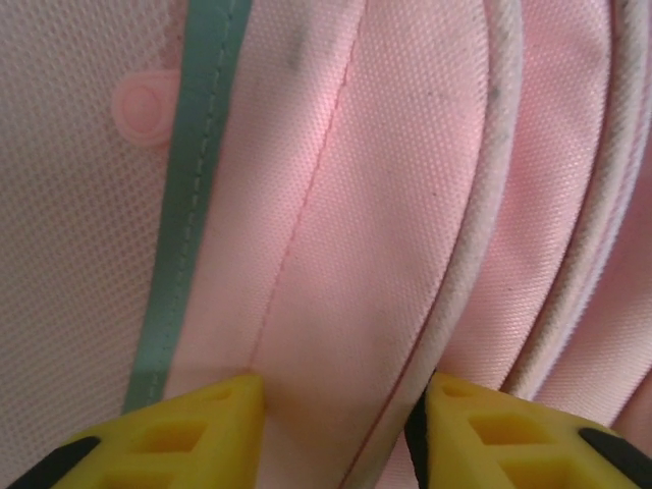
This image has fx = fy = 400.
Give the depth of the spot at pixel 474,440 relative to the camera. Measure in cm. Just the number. 6.1
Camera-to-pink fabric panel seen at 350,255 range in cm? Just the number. 7.8
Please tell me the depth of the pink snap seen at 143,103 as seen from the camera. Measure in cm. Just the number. 7.7
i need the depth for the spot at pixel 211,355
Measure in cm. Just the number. 9.1
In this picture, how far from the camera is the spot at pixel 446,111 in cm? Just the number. 6.6
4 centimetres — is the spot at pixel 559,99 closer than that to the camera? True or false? false
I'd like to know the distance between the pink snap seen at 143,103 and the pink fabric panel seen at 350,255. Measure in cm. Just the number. 5.0
